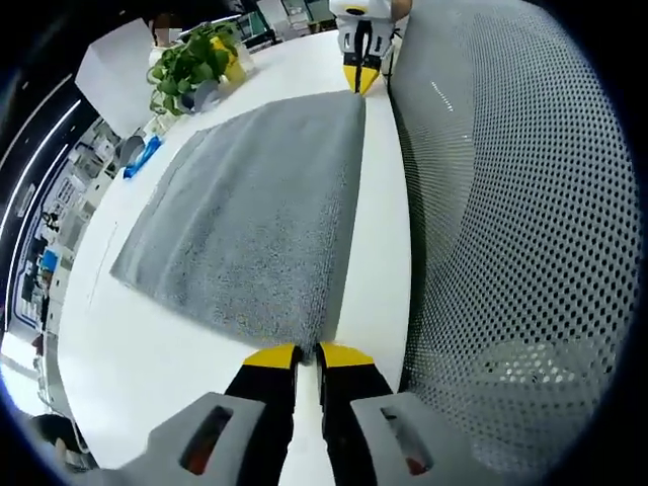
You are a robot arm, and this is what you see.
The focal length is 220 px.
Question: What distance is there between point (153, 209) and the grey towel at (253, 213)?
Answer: 0.238 m

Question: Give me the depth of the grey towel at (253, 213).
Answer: 0.192 m

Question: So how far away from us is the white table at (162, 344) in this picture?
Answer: 0.160 m

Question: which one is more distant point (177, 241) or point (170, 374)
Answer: point (177, 241)

